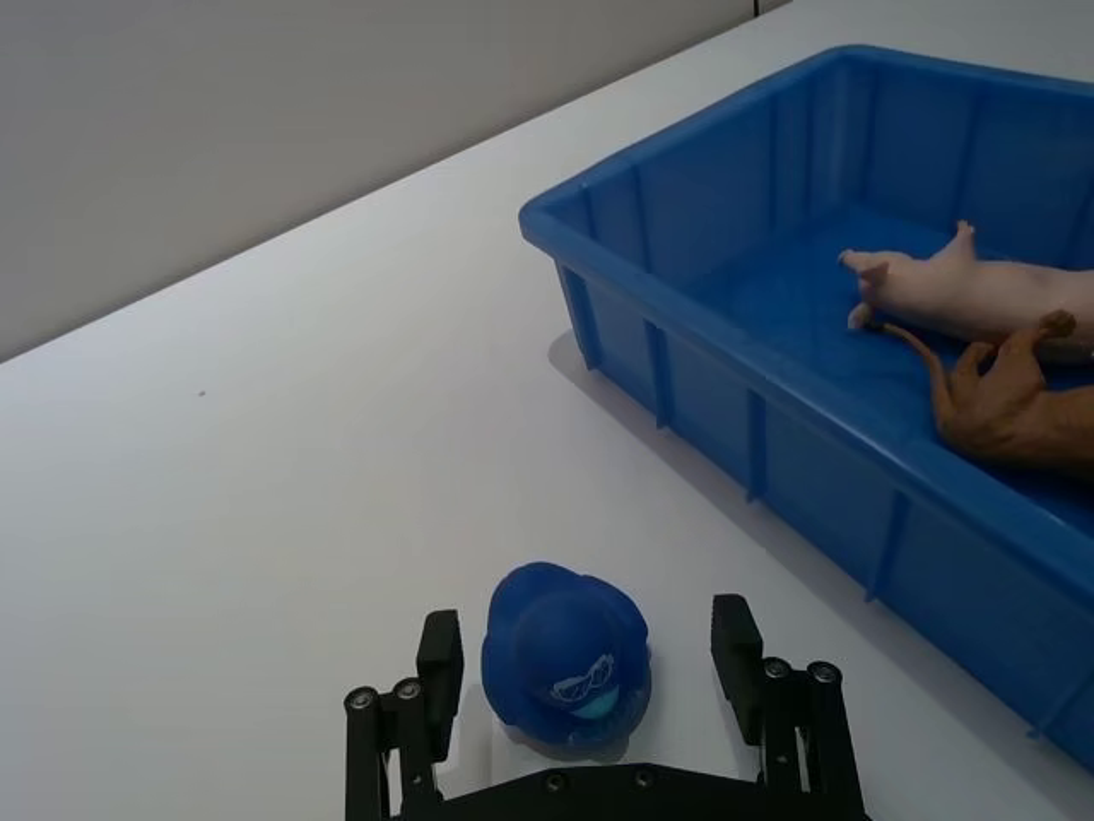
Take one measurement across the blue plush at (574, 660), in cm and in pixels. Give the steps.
Actual span: about 4.2 cm
Endpoints: (481, 660), (650, 660)
Span in pixels = 650 - 481 = 169 px
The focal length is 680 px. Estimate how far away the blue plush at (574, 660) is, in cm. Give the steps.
Depth = focal length * actual span / span in pixels = 680 * 4.2 / 169 = 16.9 cm
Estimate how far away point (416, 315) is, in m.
0.327
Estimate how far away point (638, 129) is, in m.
0.444
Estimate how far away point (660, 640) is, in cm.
18.9
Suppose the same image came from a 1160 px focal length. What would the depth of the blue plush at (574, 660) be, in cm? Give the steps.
Depth = focal length * actual span / span in pixels = 1160 * 4.2 / 169 = 28.8 cm
